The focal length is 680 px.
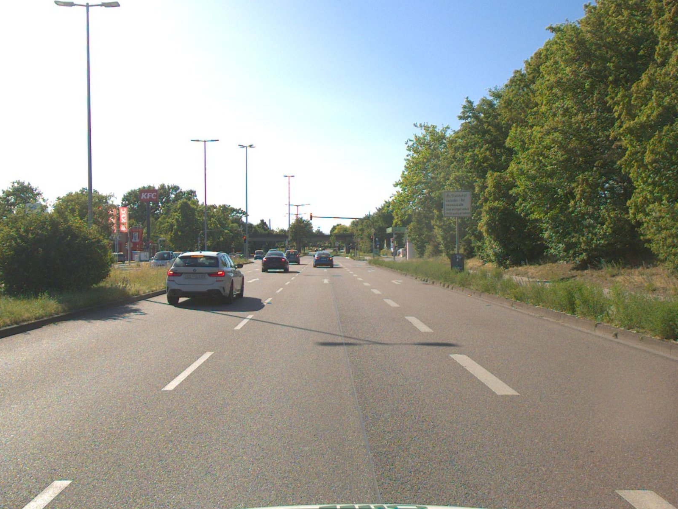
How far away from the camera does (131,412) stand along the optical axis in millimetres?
6404

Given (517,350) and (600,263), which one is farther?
(600,263)

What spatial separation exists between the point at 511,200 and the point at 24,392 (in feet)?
111

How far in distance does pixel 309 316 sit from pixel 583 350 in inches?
269

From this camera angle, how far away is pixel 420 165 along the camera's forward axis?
70743 mm

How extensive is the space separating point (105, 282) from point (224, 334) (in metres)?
11.3

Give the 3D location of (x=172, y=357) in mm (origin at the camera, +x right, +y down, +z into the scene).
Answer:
(-2349, 1387, 9665)

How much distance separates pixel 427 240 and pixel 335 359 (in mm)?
64214

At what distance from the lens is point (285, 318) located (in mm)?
15318

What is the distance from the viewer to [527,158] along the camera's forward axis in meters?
28.4

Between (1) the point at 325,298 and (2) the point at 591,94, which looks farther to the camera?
(2) the point at 591,94

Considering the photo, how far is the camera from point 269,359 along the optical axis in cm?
962

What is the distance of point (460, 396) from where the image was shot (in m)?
7.30

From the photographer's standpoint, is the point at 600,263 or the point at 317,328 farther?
the point at 600,263

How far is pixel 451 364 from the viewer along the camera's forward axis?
30.6 ft

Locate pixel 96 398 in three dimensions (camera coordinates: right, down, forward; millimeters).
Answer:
(-2469, 1395, 6980)

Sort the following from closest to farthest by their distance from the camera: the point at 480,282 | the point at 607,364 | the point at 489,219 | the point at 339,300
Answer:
the point at 607,364, the point at 339,300, the point at 480,282, the point at 489,219

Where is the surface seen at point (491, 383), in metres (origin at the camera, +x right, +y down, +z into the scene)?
(1.76, 1.42, 7.93)

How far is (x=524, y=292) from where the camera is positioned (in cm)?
1944

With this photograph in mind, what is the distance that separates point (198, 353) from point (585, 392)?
5359 millimetres

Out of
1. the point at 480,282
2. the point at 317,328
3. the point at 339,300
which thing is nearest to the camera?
the point at 317,328

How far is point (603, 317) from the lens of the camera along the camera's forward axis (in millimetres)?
13872

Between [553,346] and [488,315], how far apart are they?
219 inches
